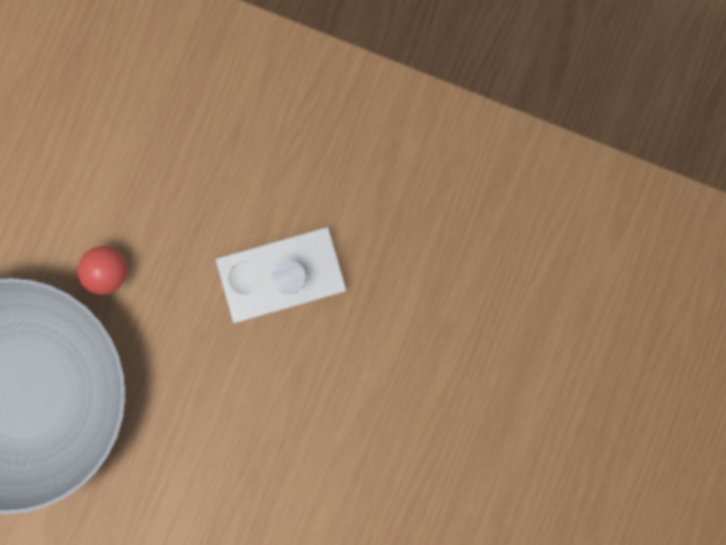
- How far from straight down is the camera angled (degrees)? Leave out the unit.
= 4
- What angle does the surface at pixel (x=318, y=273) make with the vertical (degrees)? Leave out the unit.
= 90
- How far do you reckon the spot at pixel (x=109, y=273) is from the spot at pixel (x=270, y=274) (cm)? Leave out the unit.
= 14.0
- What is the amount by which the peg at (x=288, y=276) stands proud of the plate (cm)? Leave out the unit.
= 1.5
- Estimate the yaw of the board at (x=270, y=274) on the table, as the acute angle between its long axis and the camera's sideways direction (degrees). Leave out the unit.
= 16
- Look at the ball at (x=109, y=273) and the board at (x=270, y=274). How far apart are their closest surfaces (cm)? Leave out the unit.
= 7.8
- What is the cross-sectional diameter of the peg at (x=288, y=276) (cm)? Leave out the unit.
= 3.0
